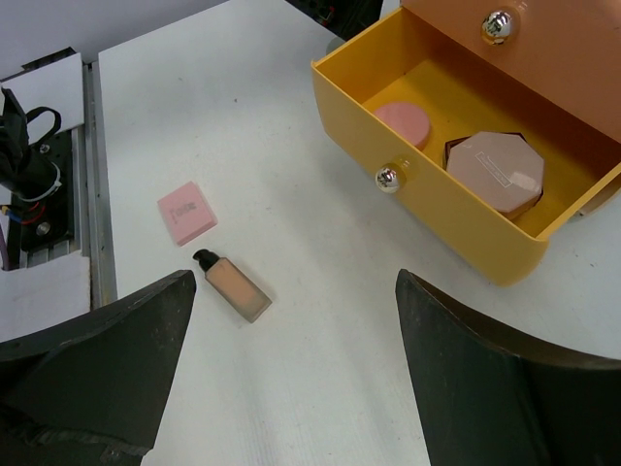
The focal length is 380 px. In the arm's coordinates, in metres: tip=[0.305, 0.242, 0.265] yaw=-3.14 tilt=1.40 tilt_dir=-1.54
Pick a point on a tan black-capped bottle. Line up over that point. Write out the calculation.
Tan black-capped bottle: at (225, 277)
Spot straight below the gripper: (343, 380)
Error right in the image ≈ -0.117 m
Error up in the image ≈ 0.099 m
Image right, in the arm's axes = (cos(yaw), sin(yaw)) = (cos(-3.14), sin(-3.14)) = (-1.000, -0.002)
Image up, in the arm's axes = (-sin(yaw), cos(yaw)) = (0.002, -1.000)
Move = error right * image right + error up * image up = -0.117 * (-1.000, -0.002) + 0.099 * (0.002, -1.000) = (0.117, -0.099) m
New position = tip + move = (0.305, 0.242) + (0.117, -0.099) = (0.422, 0.143) m
Length of the move = sqrt(0.117^2 + (-0.099)^2) = 0.153 m
Lined up before moving (within 0.02 m)? 0.153 >= 0.02, so no
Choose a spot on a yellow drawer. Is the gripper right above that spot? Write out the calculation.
Yellow drawer: at (402, 58)
Spot straight below the gripper: (343, 380)
Error right in the image ≈ 0.076 m
Error up in the image ≈ 0.270 m
Image right, in the arm's axes = (cos(yaw), sin(yaw)) = (cos(-3.14), sin(-3.14)) = (-1.000, -0.002)
Image up, in the arm's axes = (-sin(yaw), cos(yaw)) = (0.002, -1.000)
Move = error right * image right + error up * image up = 0.076 * (-1.000, -0.002) + 0.270 * (0.002, -1.000) = (-0.075, -0.270) m
New position = tip + move = (0.305, 0.242) + (-0.075, -0.270) = (0.230, -0.028) m
Length of the move = sqrt((-0.075)^2 + (-0.270)^2) = 0.280 m
Lined up (within 0.02 m)? 0.280 >= 0.02, so no
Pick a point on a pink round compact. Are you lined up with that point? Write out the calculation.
Pink round compact: at (404, 116)
Spot straight below the gripper: (343, 380)
Error right in the image ≈ 0.071 m
Error up in the image ≈ 0.202 m
Image right, in the arm's axes = (cos(yaw), sin(yaw)) = (cos(-3.14), sin(-3.14)) = (-1.000, -0.002)
Image up, in the arm's axes = (-sin(yaw), cos(yaw)) = (0.002, -1.000)
Move = error right * image right + error up * image up = 0.071 * (-1.000, -0.002) + 0.202 * (0.002, -1.000) = (-0.071, -0.202) m
New position = tip + move = (0.305, 0.242) + (-0.071, -0.202) = (0.234, 0.040) m
Length of the move = sqrt((-0.071)^2 + (-0.202)^2) = 0.214 m
Lined up (within 0.02 m)? 0.214 >= 0.02, so no
